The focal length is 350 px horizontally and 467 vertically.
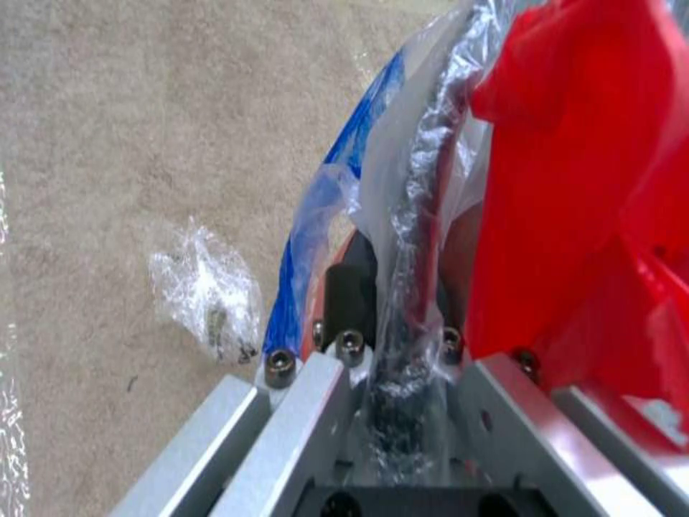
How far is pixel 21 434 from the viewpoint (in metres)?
0.324

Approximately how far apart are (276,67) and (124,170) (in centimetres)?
27.4

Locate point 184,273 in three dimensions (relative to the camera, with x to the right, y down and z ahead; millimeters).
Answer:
(-181, 13, 394)

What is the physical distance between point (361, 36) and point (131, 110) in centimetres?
43.6

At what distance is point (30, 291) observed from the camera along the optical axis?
36.1 cm

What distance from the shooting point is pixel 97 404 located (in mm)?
354

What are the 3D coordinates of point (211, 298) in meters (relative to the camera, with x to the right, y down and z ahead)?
(-0.148, 0.034, 0.390)

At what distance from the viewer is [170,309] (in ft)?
1.276

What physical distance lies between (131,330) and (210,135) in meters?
0.229

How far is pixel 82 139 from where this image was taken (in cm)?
42.9

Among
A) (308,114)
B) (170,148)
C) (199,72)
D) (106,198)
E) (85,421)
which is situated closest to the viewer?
(85,421)

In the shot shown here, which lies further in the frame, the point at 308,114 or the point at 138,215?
the point at 308,114

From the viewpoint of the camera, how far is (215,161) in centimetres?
49.5

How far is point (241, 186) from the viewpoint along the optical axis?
1.634 ft

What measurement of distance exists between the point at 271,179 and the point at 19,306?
0.305 metres

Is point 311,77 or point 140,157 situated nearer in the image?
point 140,157

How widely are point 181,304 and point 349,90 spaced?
1.373 feet

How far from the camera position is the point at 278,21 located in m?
0.626

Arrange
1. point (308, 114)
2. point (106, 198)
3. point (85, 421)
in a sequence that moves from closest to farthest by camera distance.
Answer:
point (85, 421)
point (106, 198)
point (308, 114)

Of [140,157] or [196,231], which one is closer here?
[196,231]

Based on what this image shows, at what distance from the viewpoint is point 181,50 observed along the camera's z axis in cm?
52.7

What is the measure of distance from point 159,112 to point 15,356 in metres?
0.272

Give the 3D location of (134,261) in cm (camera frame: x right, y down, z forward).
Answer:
(-24.7, 0.3, 41.0)
